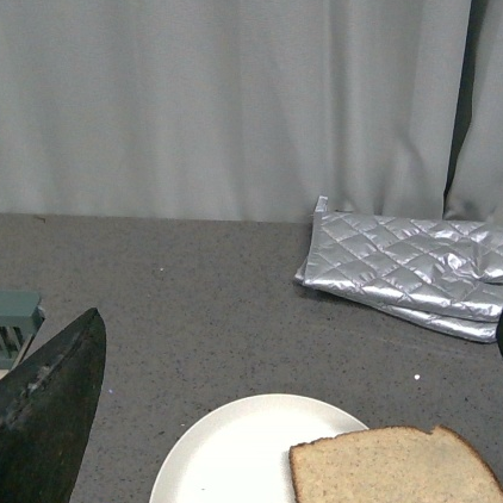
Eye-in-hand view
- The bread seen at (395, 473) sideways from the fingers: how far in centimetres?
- Compared with the fingertips, the bread seen at (395, 473) sits off to the side by 8.9 cm to the right.
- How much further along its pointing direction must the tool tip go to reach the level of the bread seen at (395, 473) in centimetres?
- In the gripper's forward direction, the gap from the tips to the bread seen at (395, 473) measures 12.0 cm.
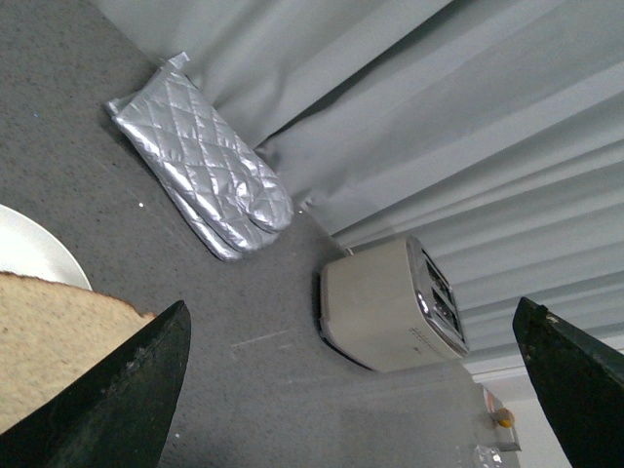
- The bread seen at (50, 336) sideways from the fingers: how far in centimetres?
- Compared with the fingertips, the bread seen at (50, 336) sits off to the side by 18.7 cm to the left.
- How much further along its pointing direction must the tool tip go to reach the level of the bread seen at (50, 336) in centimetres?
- In the gripper's forward direction, the gap from the tips to the bread seen at (50, 336) measures 11.4 cm.
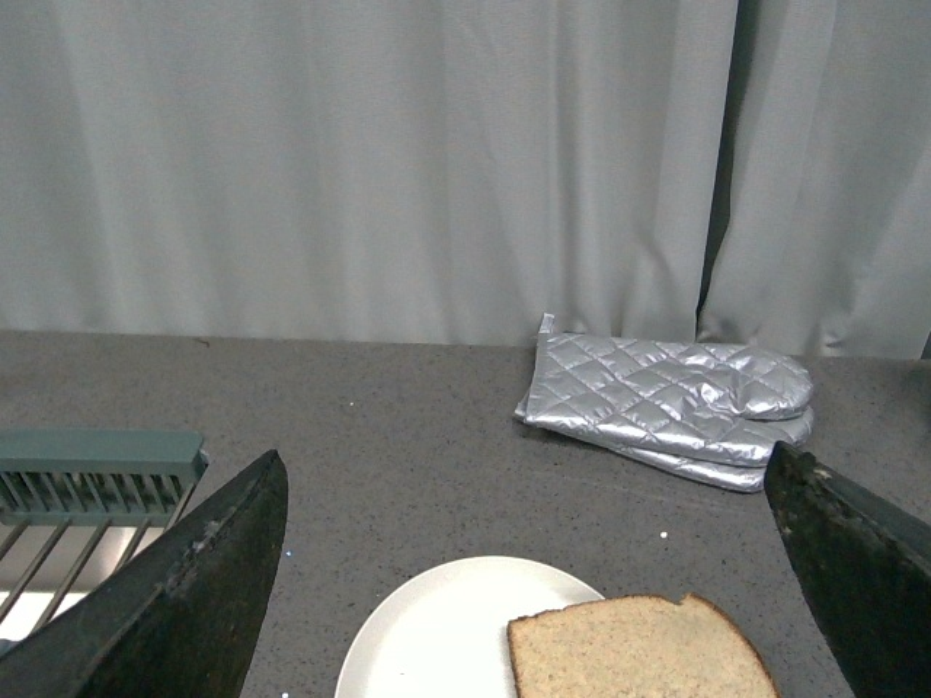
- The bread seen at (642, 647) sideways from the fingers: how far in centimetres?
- Compared with the fingertips, the bread seen at (642, 647) sits off to the side by 9.0 cm to the right.
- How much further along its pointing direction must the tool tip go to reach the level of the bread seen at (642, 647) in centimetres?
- In the gripper's forward direction, the gap from the tips to the bread seen at (642, 647) measures 12.1 cm.
